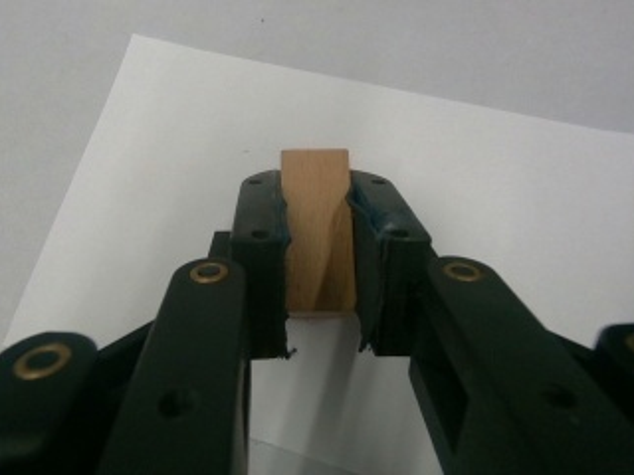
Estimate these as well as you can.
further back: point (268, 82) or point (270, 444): point (268, 82)
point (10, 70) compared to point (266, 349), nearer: point (266, 349)
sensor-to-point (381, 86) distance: 12.5 centimetres
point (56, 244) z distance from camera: 11.6 centimetres
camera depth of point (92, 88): 12.8 centimetres
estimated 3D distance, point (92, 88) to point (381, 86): 8.8 centimetres
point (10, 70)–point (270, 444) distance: 13.8 centimetres
